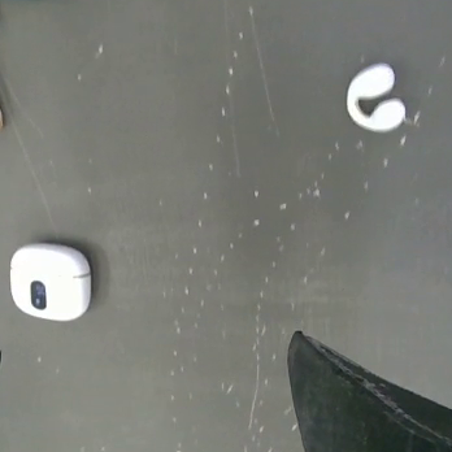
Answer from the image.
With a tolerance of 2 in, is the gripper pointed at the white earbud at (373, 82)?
no
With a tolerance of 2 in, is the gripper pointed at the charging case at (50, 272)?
no
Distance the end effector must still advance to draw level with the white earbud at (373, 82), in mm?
approx. 126 mm
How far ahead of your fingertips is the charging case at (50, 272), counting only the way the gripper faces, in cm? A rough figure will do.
approx. 11 cm
